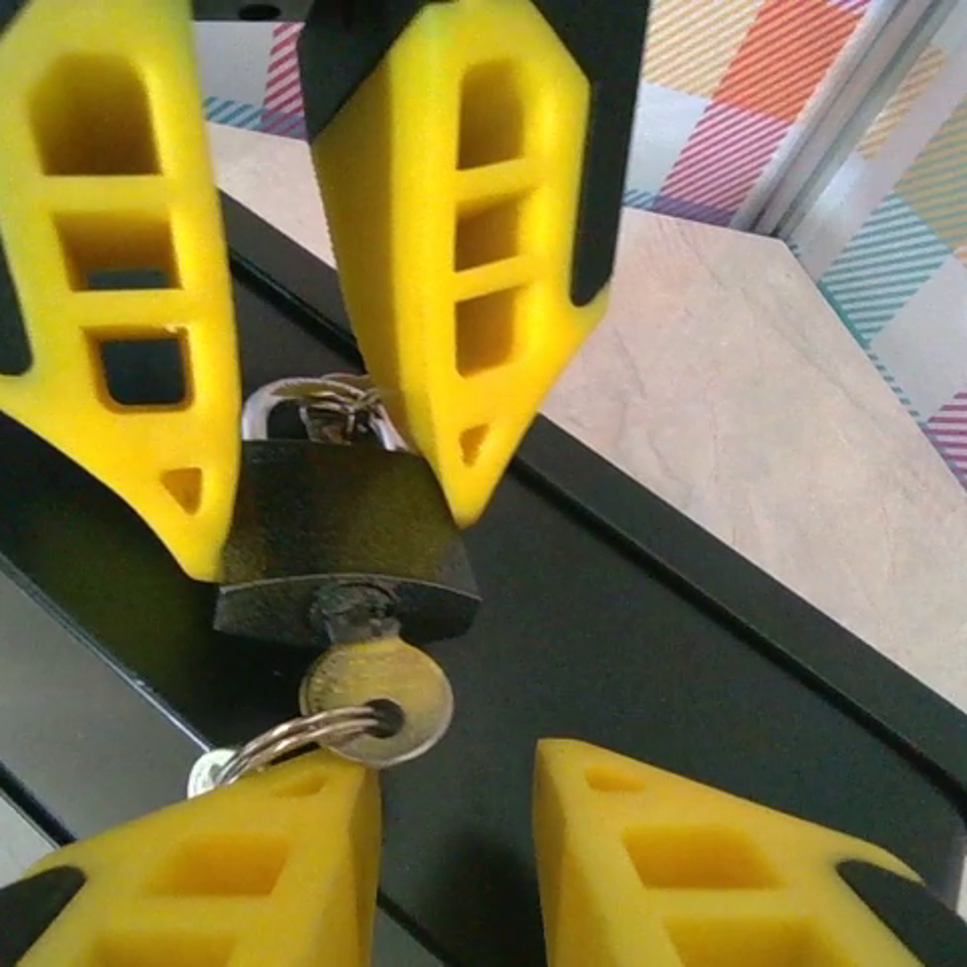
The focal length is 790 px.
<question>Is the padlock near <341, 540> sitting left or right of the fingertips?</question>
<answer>Left</answer>
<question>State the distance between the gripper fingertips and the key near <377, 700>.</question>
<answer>1.5 cm</answer>
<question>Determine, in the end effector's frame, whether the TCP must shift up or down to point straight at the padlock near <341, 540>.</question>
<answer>Up</answer>
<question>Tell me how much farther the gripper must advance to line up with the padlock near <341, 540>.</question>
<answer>1.3 cm</answer>
